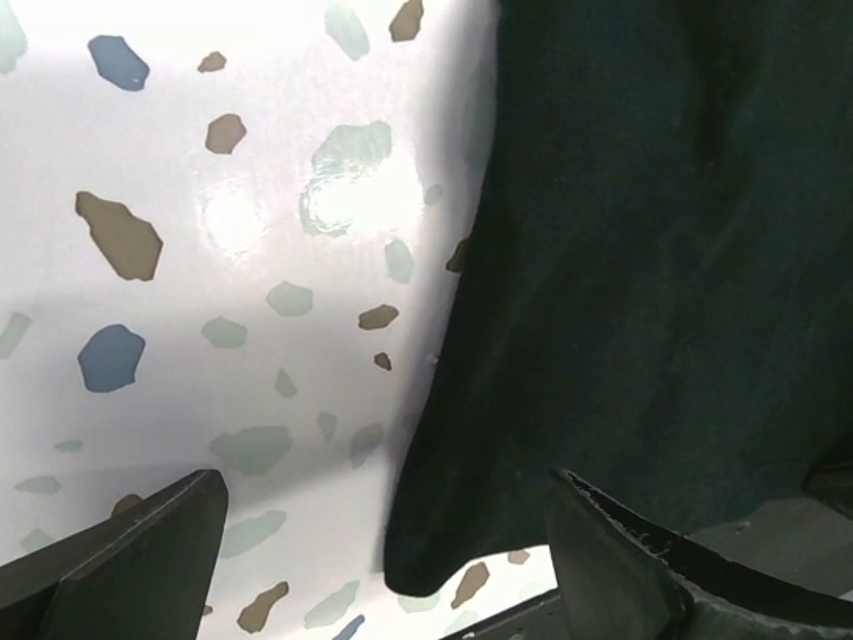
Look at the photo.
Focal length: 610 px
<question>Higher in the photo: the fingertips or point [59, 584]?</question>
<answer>The fingertips.</answer>
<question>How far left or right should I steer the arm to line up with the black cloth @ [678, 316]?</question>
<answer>9.0 cm right.</answer>
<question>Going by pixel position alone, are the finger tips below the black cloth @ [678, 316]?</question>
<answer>Yes.</answer>
